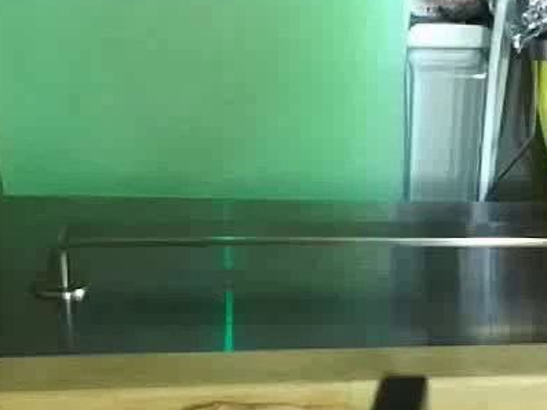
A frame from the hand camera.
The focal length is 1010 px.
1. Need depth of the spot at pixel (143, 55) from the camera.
It's about 735 mm away.
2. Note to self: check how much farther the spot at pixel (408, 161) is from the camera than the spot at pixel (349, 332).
My estimate is 329 mm.
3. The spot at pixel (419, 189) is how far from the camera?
The camera is 811 mm from the spot at pixel (419, 189).
